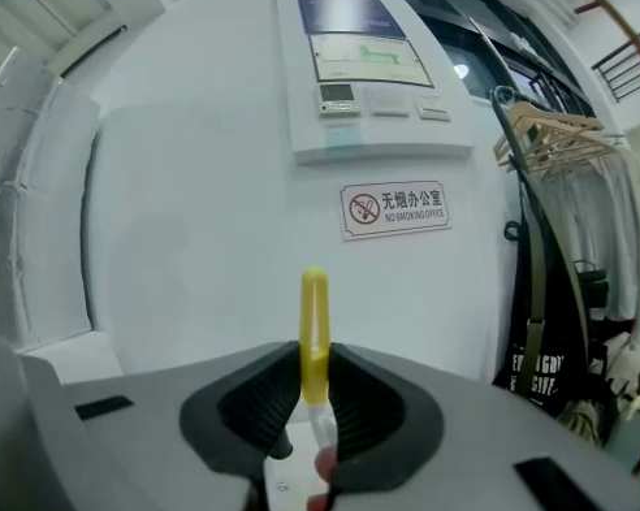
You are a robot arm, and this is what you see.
The spot at pixel [363, 122] is at a depth of 0.348 meters.
The image puts the spot at pixel [328, 143] at a depth of 0.345 meters.
The estimated depth of the spot at pixel [161, 347] from the camera is 0.351 meters.
Seen from the camera, the spot at pixel [303, 70] lies at a depth of 0.349 meters.
The z-distance from the camera to the spot at pixel [492, 355] is 0.371 meters.
The segment joining the spot at pixel [492, 355] and the spot at pixel [413, 150] has a length of 0.541 meters.
The segment joining the spot at pixel [328, 143] and the spot at pixel [303, 70] has a length of 0.219 meters.
